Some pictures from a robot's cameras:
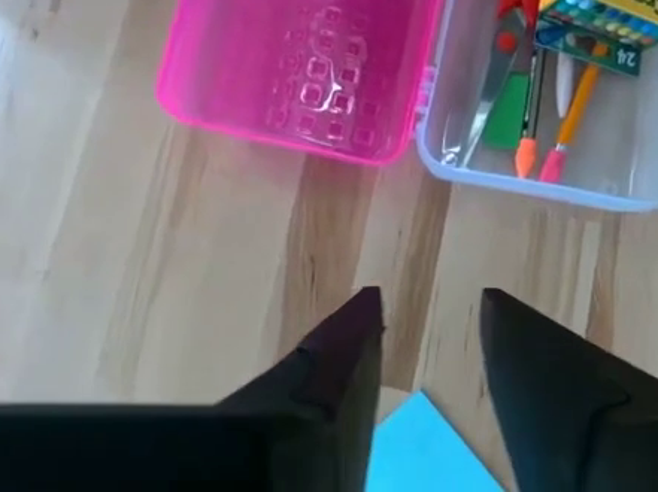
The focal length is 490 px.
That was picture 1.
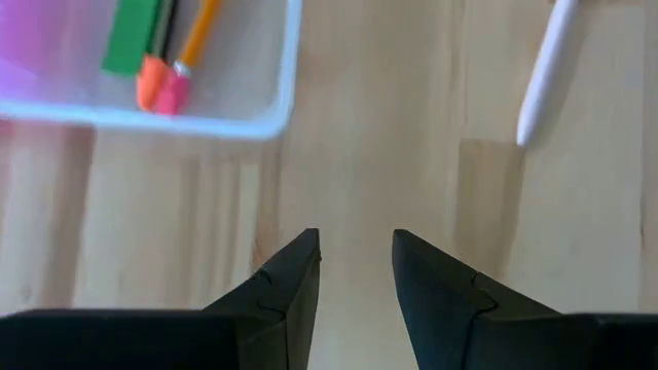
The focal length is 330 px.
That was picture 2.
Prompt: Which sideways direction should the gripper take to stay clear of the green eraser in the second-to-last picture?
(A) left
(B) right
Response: A

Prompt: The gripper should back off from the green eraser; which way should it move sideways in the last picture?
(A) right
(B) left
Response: A

